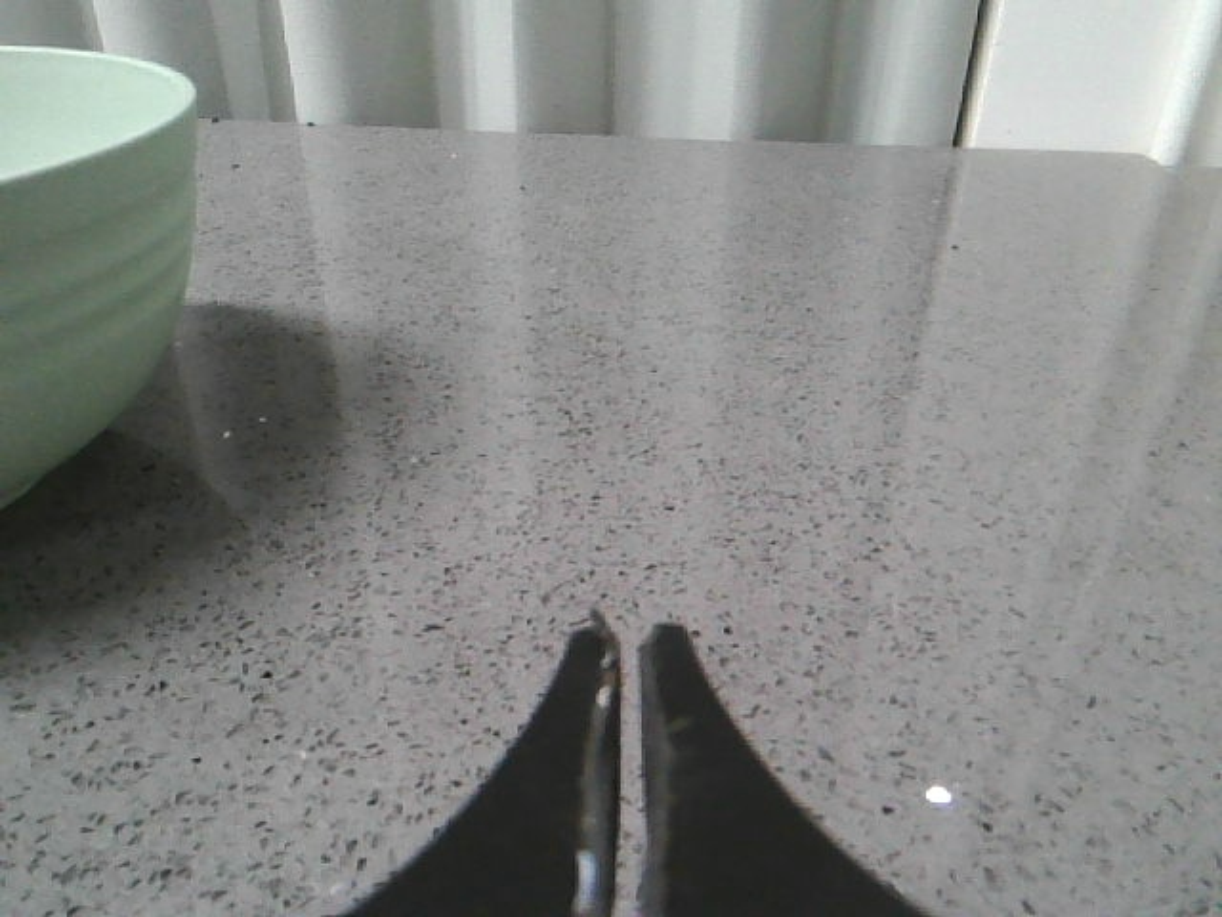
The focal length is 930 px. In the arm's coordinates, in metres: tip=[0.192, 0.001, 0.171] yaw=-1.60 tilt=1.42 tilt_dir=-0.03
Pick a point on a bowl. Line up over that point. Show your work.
Bowl: at (77, 249)
Spot straight below the gripper: below the picture
Offset right in the picture ≈ -0.108 m
Offset up in the picture ≈ 0.099 m
Picture right, in the arm's axes = (cos(yaw), sin(yaw)) = (cos(-1.60), sin(-1.60)) = (-0.029, -1.000)
Picture up, in the arm's axes = (-sin(yaw), cos(yaw)) = (1.000, -0.029)
Move = offset right * picture right + offset up * picture up = -0.108 * (-0.029, -1.000) + 0.099 * (1.000, -0.029) = (0.102, 0.105) m
Goal = tip + move = (0.192, 0.001) + (0.102, 0.105) = (0.294, 0.106) m
Length of the move = sqrt(0.102^2 + 0.105^2) = 0.146 m
Already lined up (within 0.02 m)? 0.146 >= 0.02, so no
